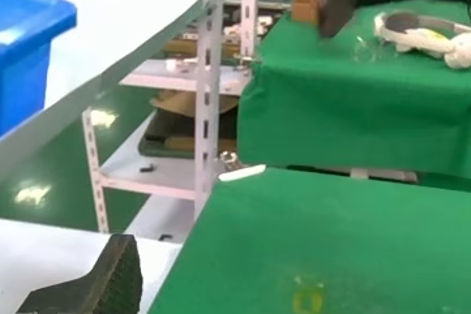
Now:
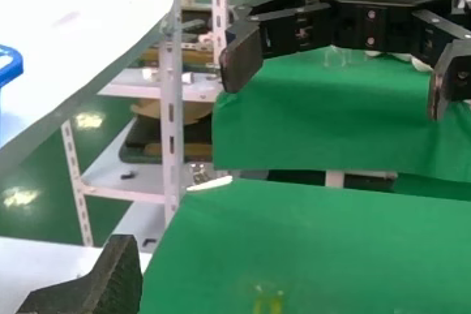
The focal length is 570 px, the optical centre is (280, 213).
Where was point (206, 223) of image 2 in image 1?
[240, 212]
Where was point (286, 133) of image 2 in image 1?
[313, 128]
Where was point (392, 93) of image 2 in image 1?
[422, 89]
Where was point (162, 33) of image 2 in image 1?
[204, 9]
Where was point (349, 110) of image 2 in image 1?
[378, 105]
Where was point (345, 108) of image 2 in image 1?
[374, 104]
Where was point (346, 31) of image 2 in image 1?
out of view
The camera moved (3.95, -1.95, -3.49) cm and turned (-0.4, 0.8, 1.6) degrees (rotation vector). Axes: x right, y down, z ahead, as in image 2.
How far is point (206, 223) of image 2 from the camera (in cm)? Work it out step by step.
In image 1: (240, 212)
Lens distortion: small
With the camera's turn undone = (240, 212) rotated by (0.4, -0.8, -1.6) degrees = (232, 209)
Disparity in x = 232 − 206 = 26 px
Pixels from centre = 232 − 280 = -48 px
Depth = (focal length × move right − pixels from centre × move ahead) / disparity = (570 × 3.95 − (-48) × (-3.49)) / 26 = (2251.5 − 167.52) / 26 = 2083.98 / 26 = 80.2 cm
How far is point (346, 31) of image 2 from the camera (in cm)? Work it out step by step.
In image 1: out of view, so can't triangulate
Depth ≈ 33.5 cm
